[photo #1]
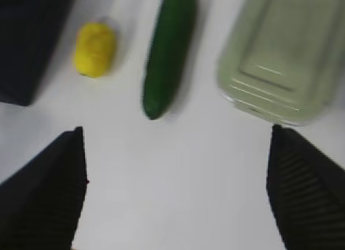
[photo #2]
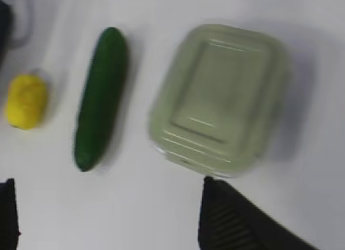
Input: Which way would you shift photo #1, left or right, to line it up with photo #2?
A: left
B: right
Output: A
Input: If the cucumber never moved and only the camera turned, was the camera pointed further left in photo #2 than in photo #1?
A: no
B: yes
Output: A
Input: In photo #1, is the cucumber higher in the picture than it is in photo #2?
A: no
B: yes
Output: B
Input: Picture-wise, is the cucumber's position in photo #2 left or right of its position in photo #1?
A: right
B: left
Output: B
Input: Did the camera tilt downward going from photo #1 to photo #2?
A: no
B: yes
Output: A
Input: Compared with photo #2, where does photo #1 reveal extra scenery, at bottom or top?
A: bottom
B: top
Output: A
